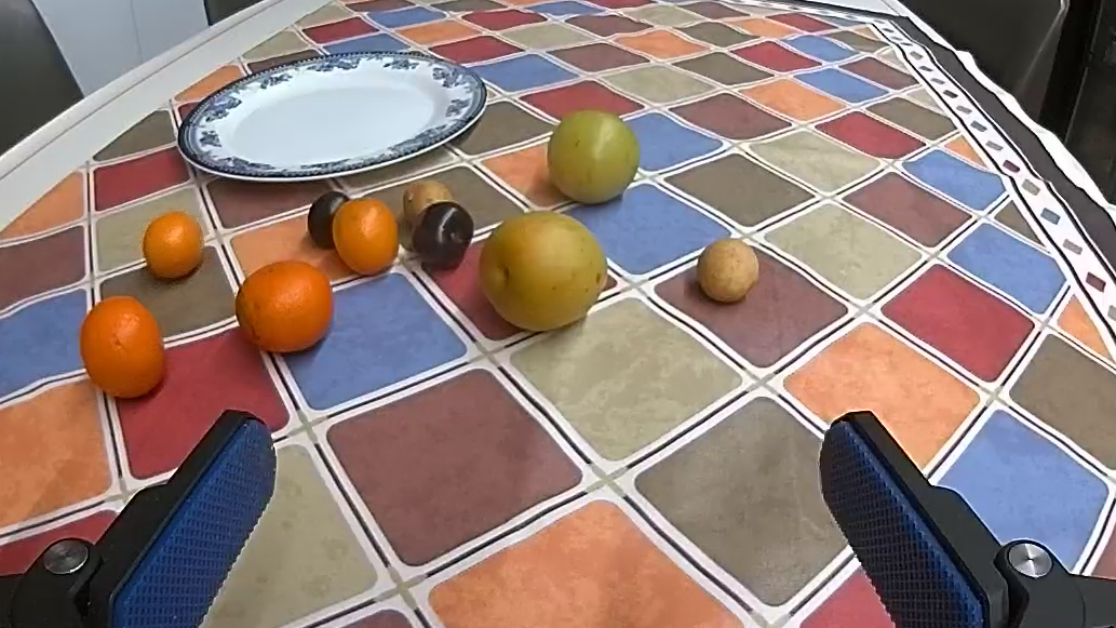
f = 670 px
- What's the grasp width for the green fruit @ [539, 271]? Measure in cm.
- approximately 4.8 cm
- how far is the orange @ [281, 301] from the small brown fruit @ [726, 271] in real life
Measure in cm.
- approximately 18.3 cm
